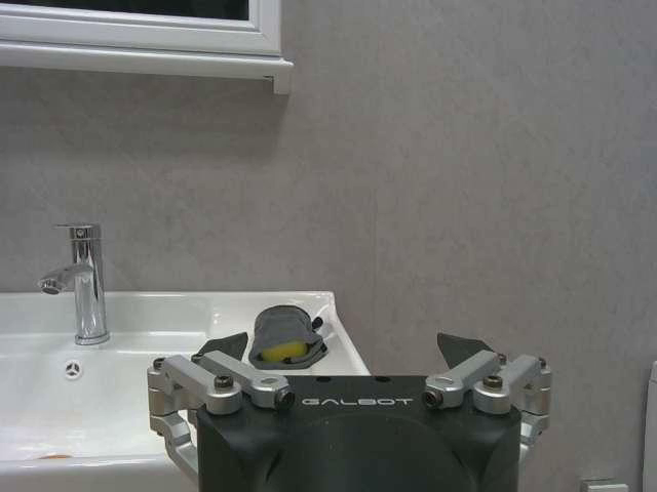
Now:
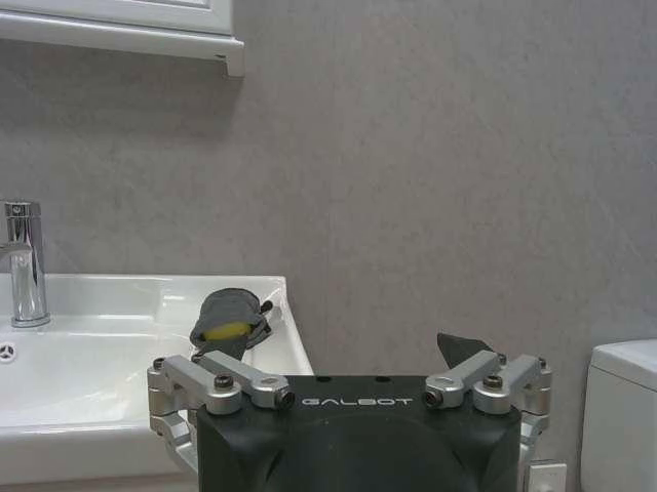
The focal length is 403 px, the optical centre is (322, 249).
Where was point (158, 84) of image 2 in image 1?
[207, 105]
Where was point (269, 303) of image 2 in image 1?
[319, 320]
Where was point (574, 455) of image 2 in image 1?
[634, 474]
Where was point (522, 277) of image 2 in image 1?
[573, 288]
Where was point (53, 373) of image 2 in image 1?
[116, 390]
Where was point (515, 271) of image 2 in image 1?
[567, 282]
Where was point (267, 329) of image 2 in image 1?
[323, 348]
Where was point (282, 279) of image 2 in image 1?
[330, 294]
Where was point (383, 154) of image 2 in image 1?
[428, 166]
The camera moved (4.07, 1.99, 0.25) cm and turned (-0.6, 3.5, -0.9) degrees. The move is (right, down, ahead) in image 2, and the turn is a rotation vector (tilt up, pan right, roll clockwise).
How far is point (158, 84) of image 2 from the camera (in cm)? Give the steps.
Same point in image 1: (207, 105)
Lens distortion: small
With the camera's turn undone = (207, 105) rotated by (0.6, -3.5, 0.9) degrees = (182, 95)
Disparity in x = 182 - 158 = 24 px
Pixels from centre = 182 - 322 = -140 px
Depth = (focal length · move right - pixels from centre · move ahead) / disparity = (403 · 4.07 - (-140) · 0.25) / 24 = (1640.21 - (-35)) / 24 = 1675.21 / 24 = 69.8 cm
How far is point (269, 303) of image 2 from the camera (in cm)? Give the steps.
Same point in image 1: (319, 320)
Lens distortion: small
With the camera's turn undone = (319, 320) rotated by (0.6, -3.5, 0.9) degrees = (293, 316)
Disparity in x = 293 - 269 = 24 px
Pixels from centre = 293 - 322 = -29 px
Depth = (focal length · move right - pixels from centre · move ahead) / disparity = (403 · 4.07 - (-29) · 0.25) / 24 = (1640.21 - (-7.25)) / 24 = 1647.46 / 24 = 68.6 cm
